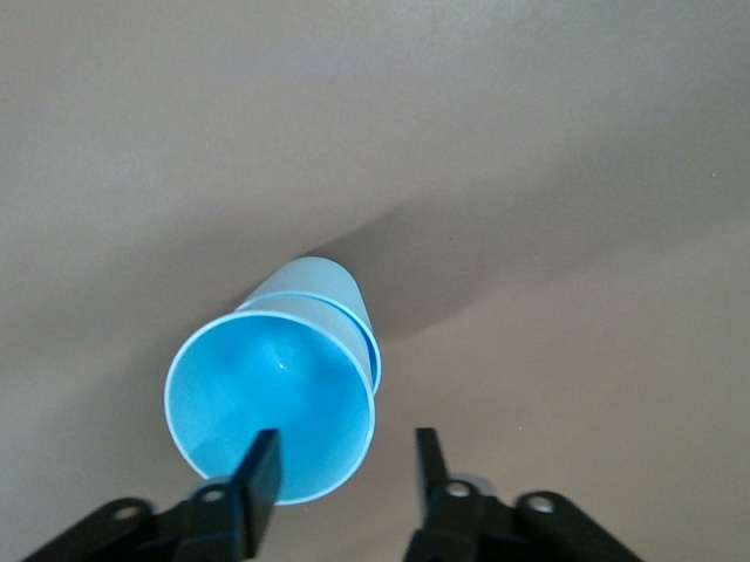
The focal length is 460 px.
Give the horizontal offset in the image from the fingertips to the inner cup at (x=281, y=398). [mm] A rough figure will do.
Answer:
Best guess: 39mm to the left.
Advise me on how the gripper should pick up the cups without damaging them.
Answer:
Close the jaws gently around the outside so the thin walls don't get squashed.
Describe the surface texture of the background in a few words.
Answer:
Plain and smooth, with a few tiny specks
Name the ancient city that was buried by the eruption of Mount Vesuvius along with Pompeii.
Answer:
Herculaneum was buried along with Pompeii when Vesuvius erupted in AD 79.
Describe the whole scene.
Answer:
Two light blue cups, one nested inside the other, sit on a plain grey-beige surface with their open end facing the camera. Soft shadows spread out from them, and the black jaws of a gripper reach in from the bottom edge.
